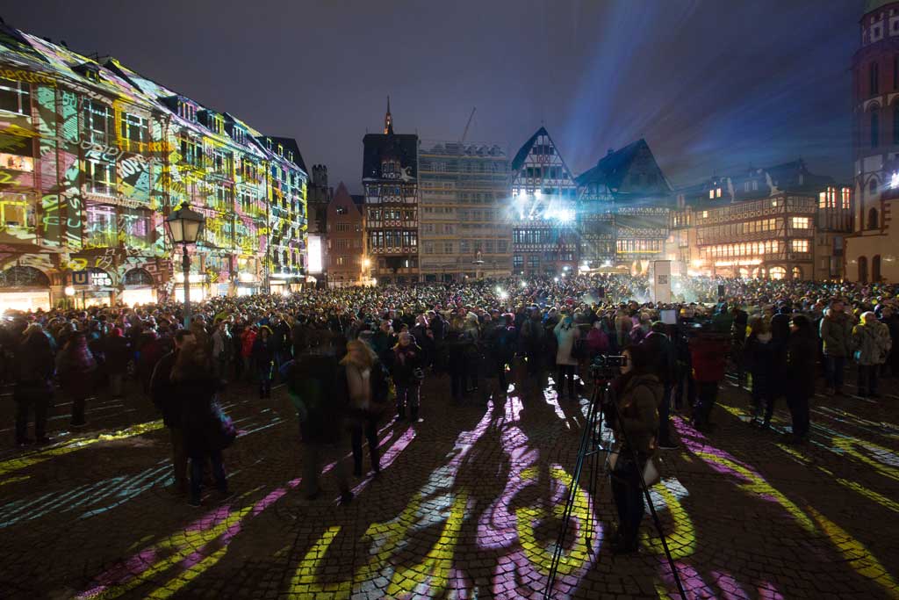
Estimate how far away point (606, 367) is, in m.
3.764
